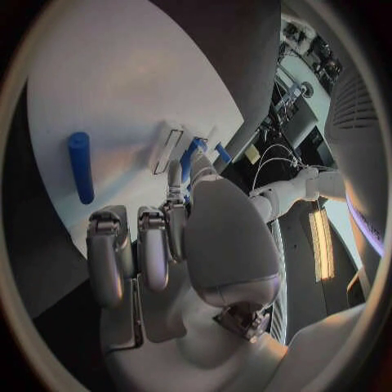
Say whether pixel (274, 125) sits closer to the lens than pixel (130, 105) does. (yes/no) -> no
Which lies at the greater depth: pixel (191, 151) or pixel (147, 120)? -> pixel (191, 151)
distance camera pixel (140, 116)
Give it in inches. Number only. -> 3.0
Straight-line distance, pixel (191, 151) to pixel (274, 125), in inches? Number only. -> 29.7
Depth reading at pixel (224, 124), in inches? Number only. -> 8.2
